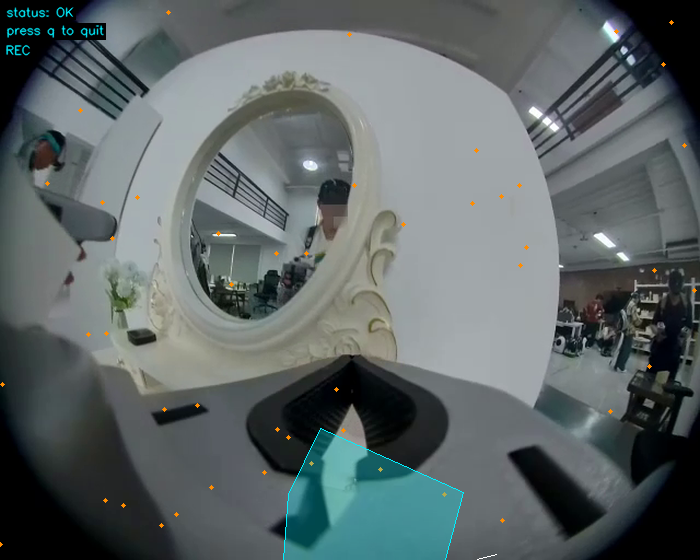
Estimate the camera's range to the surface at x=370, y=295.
about 26.1 centimeters
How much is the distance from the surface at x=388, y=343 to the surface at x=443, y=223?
about 24.1 centimeters
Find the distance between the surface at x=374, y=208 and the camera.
about 25.9 centimeters
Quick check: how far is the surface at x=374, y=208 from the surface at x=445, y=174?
about 19.4 centimeters
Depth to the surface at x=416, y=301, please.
about 27.5 centimeters
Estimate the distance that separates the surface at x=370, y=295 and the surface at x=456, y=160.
about 36.3 centimeters
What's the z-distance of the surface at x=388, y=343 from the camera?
about 25.3 centimeters
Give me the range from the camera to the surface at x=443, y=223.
about 28.4 centimeters
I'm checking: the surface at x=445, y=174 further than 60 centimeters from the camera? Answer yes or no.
no
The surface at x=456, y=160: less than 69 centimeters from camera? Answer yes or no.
yes
